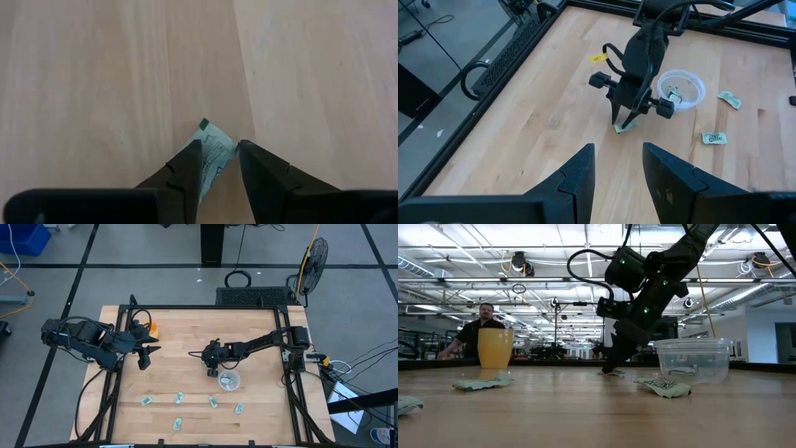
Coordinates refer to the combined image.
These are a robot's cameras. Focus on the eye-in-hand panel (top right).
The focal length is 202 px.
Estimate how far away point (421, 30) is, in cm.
184.4
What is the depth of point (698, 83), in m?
0.47
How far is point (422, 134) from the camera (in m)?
1.31
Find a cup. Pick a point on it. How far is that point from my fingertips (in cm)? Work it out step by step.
Where the fingertips would meet: pixel (616, 149), depth ≈ 11.0 cm
Cup: pixel (681, 90), depth ≈ 50.3 cm
Ahead = object depth − fingertip depth = 50.3 − 11.0 = 39.3 cm
Right of the fingertips ≈ 19.7 cm
Down from the fingertips ≈ -7.8 cm
Straight-line distance = √(ahead² + right² + down²) = √(39.3² + 19.7² + (-7.8)²) = 44.6 cm
